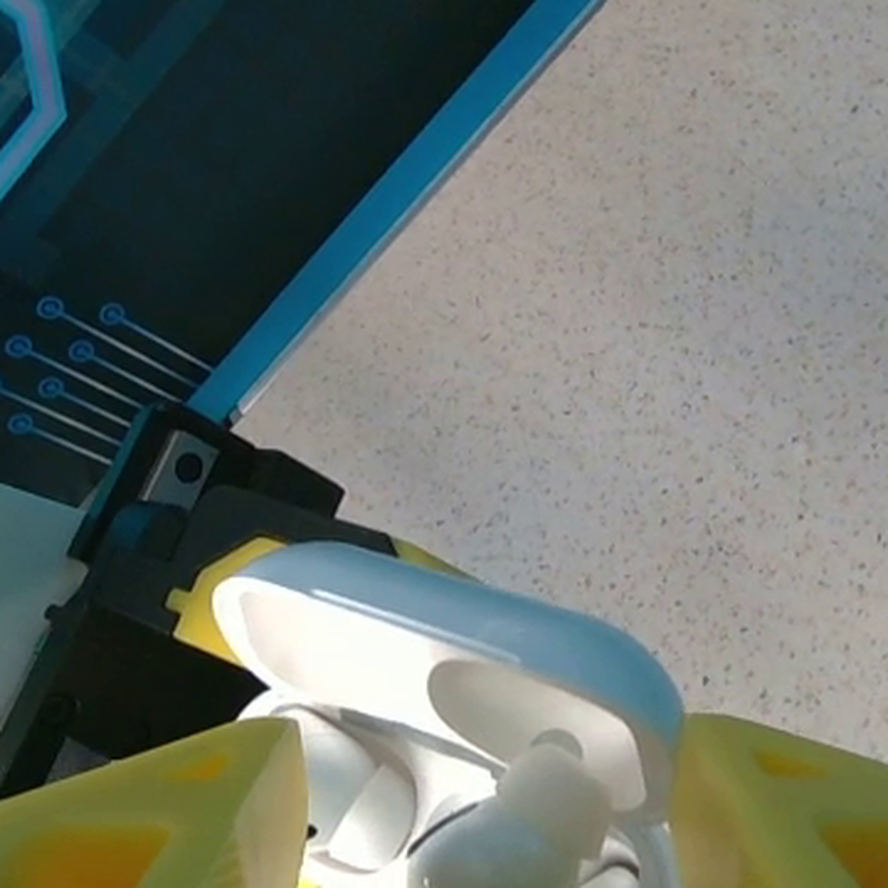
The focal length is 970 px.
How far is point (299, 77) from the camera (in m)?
0.67
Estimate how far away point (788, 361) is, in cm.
47.5
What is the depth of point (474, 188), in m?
0.66
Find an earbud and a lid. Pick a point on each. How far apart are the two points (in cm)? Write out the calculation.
Earbud: at (358, 795), depth ≈ 11.2 cm
Lid: at (442, 654), depth ≈ 10.3 cm
Offset in the image plane ≈ 2.1 cm
Depth offset = 11.2 − 10.3 = 0.9 cm
Straight-line distance = √(offset in the image plane² + depth offset²) = √(2.1² + 0.9²) = 2.3 cm
